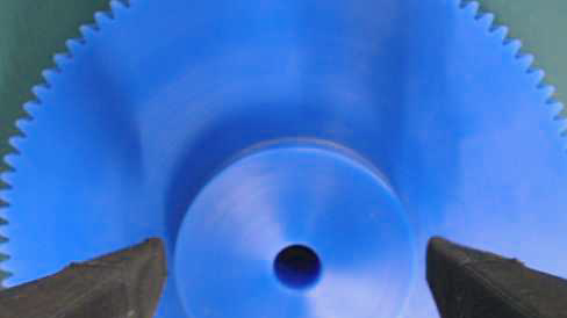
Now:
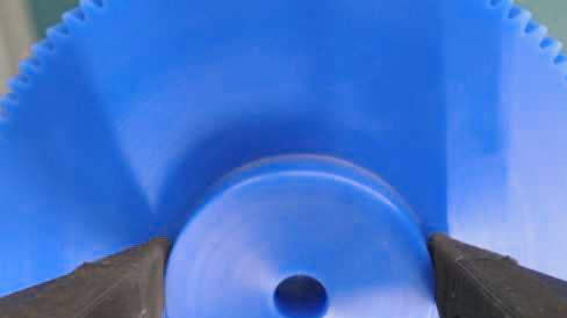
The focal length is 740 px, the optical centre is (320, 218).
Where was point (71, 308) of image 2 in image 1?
on the gripper
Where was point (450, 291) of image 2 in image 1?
on the gripper
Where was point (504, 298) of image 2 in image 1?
on the gripper
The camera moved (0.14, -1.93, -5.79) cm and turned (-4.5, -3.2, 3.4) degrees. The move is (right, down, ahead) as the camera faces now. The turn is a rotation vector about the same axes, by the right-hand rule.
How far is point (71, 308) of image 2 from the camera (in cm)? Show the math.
In image 1: it moves with the camera, so can't triangulate
Estimated depth ≈ 11.7 cm
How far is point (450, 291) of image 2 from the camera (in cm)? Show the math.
In image 1: it moves with the camera, so can't triangulate
Estimated depth ≈ 14.5 cm
